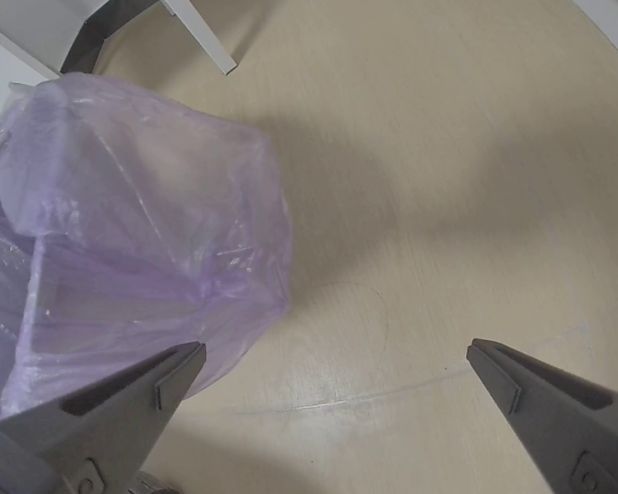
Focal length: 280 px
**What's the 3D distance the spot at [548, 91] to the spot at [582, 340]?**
About 28.6 cm.

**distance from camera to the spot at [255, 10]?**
About 43.1 cm.

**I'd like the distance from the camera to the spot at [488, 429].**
About 22.1 cm.

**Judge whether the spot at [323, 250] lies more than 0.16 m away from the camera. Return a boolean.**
True

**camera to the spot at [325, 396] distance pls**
About 27.9 cm.

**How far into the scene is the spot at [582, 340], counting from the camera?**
About 20.2 cm.

